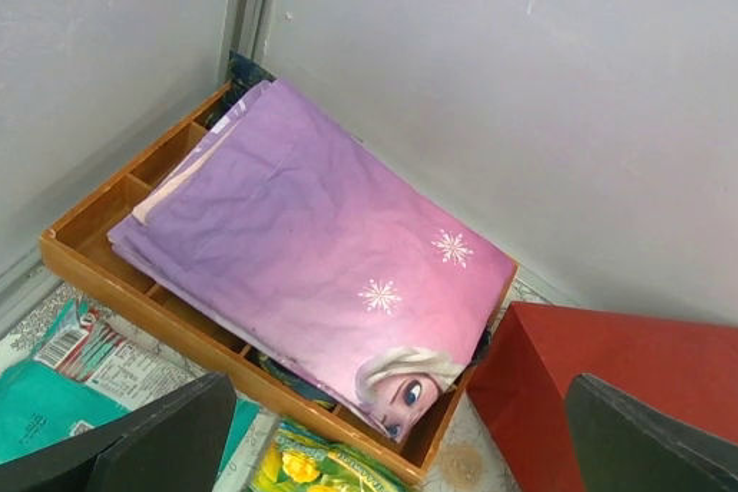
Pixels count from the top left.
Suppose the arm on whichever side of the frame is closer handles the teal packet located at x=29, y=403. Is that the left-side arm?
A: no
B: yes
B
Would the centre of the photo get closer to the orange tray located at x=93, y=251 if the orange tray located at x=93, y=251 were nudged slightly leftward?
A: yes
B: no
B
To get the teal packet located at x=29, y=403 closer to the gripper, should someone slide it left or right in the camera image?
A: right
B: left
A
